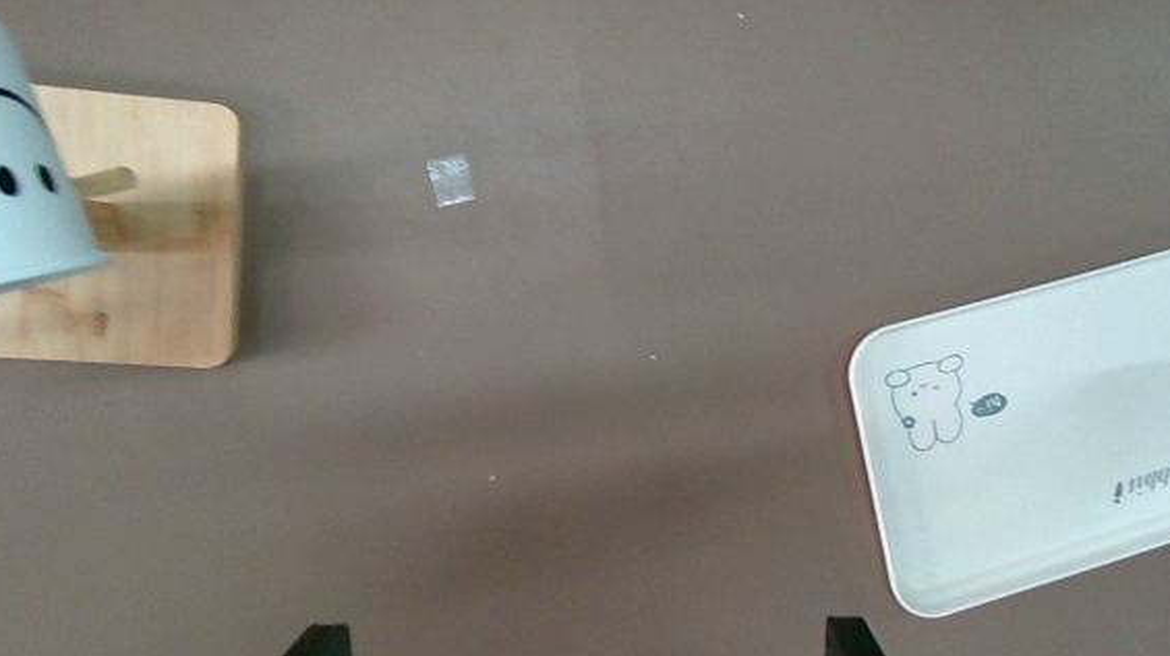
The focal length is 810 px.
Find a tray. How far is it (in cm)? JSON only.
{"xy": [1059, 429], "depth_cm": 58.9}
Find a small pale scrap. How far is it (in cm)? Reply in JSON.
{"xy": [452, 172], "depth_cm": 51.1}
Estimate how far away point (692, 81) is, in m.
0.528
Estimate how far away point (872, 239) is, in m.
0.556
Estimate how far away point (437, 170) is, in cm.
50.9
